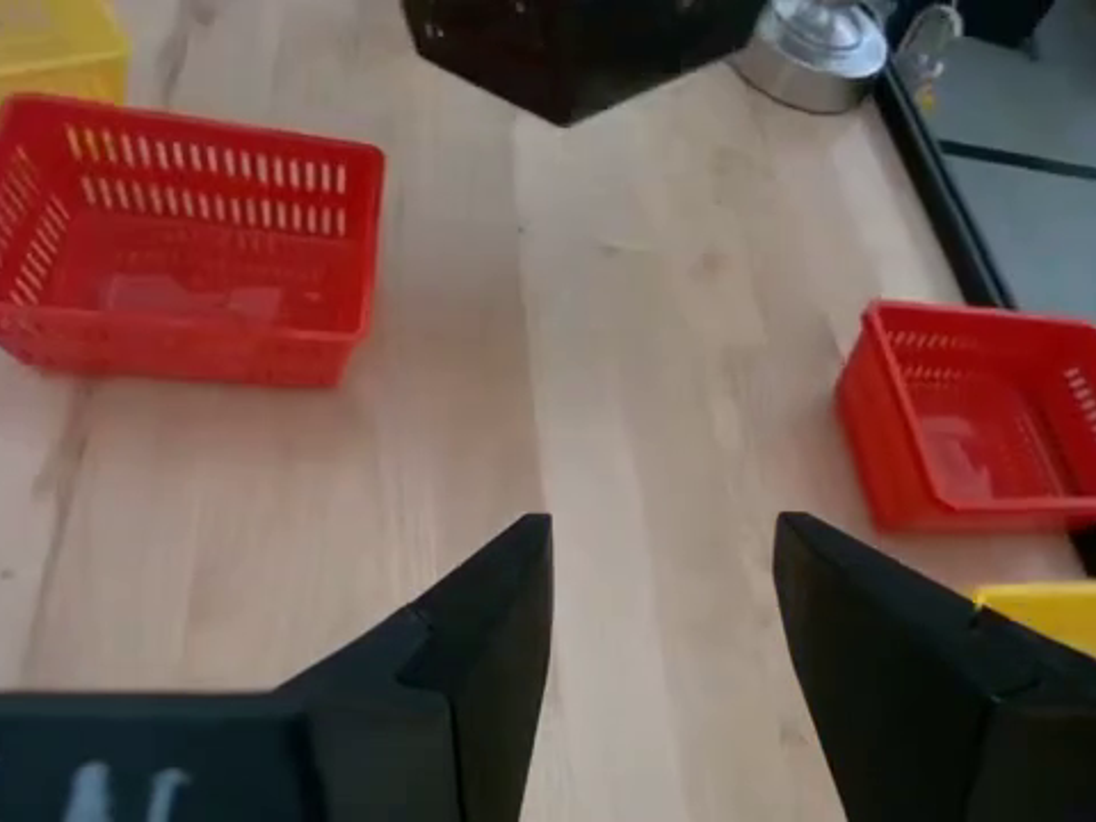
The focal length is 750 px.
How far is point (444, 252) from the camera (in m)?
0.39
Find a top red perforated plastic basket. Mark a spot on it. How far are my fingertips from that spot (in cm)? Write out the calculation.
Where the fingertips would meet: pixel (662, 546), depth ≈ 10.9 cm
Top red perforated plastic basket: pixel (156, 247), depth ≈ 34.8 cm
Ahead = object depth - fingertip depth = 34.8 - 10.9 = 23.9 cm
Right of the fingertips ≈ -21.5 cm
Down from the fingertips ≈ -10.0 cm
Distance = sqrt(ahead^2 + right^2 + down^2) = sqrt(23.9^2 + (-21.5)^2 + (-10.0)^2) = 33.7 cm
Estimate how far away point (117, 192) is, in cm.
34.0
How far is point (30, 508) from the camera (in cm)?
27.9
